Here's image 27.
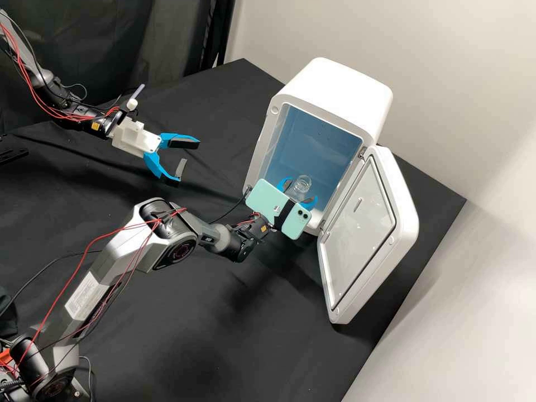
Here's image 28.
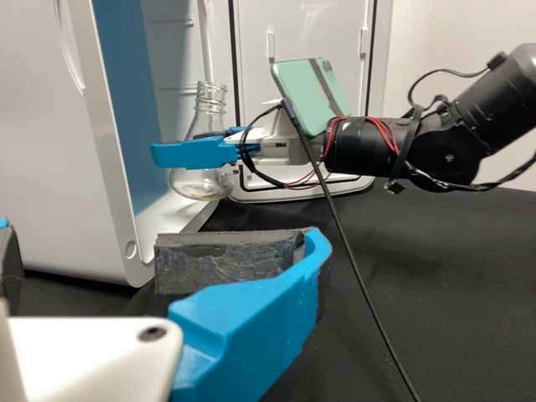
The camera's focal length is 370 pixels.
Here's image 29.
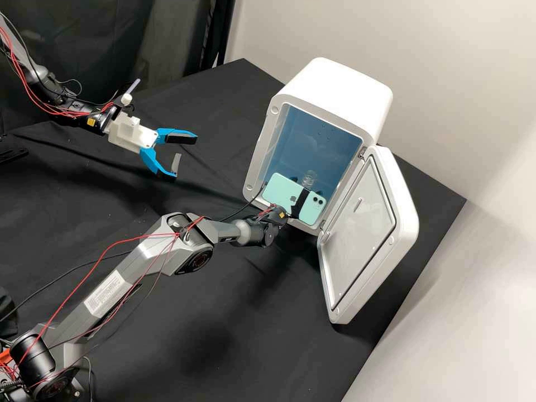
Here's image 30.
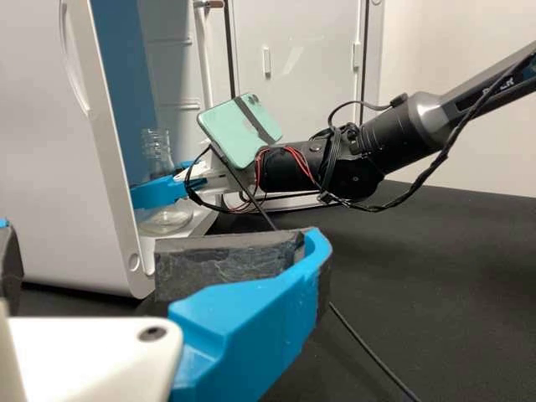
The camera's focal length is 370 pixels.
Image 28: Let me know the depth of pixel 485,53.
60.0 cm.

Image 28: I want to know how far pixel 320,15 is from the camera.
53.6 cm.

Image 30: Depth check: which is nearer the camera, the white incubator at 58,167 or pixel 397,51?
The white incubator at 58,167.

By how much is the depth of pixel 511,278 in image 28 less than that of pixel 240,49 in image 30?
12.5 cm.

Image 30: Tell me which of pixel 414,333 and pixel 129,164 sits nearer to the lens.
Pixel 414,333.

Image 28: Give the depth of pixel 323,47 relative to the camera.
55.1 cm.

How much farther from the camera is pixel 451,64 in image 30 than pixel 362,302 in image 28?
24.9 cm.

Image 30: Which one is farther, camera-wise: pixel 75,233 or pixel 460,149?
Pixel 460,149.

